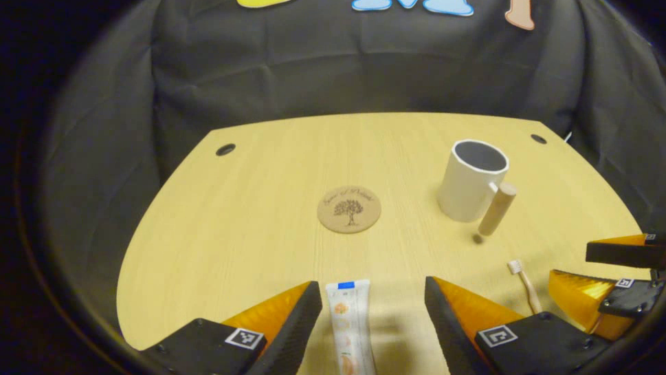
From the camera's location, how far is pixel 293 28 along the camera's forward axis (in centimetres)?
54.7

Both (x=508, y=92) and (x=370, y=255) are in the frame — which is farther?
(x=508, y=92)

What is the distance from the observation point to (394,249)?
10.53 inches

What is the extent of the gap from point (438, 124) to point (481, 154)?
31.3 centimetres

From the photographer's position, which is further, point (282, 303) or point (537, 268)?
point (537, 268)

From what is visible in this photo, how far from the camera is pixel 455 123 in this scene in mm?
545

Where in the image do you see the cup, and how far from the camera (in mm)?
[471,179], 234 mm

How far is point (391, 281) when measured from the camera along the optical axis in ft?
0.764

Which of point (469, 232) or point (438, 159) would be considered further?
point (438, 159)

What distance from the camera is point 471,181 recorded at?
0.235 meters

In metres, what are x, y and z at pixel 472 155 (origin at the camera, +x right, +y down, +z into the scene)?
(0.210, -0.057, 0.283)

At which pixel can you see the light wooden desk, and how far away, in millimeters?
(242,241), 301 millimeters

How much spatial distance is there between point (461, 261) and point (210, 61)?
1017 millimetres

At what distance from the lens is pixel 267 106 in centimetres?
77.8

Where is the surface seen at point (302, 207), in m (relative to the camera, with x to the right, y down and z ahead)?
(-0.049, 0.035, 0.345)

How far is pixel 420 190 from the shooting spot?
0.348m

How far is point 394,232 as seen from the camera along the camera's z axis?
290mm

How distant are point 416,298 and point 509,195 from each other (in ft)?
0.562

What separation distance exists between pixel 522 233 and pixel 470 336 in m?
0.295

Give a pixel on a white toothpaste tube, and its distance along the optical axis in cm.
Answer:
(352, 338), 17.3 cm
